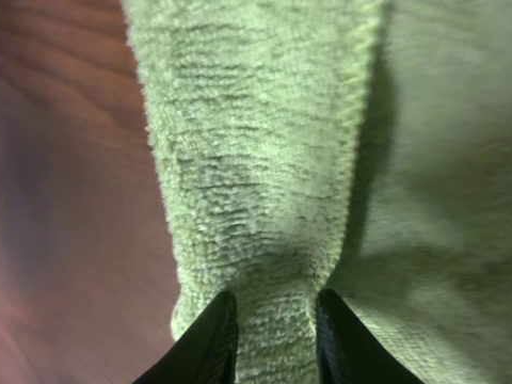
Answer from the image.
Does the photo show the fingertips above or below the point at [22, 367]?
Above.

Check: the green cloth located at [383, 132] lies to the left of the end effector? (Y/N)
N

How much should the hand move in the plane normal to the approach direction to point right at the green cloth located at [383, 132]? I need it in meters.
0.029m to the right, then 0.048m up.

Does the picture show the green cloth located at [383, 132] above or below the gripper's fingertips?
Above.

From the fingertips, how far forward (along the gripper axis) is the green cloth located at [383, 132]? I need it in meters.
Roughly 0.016m.

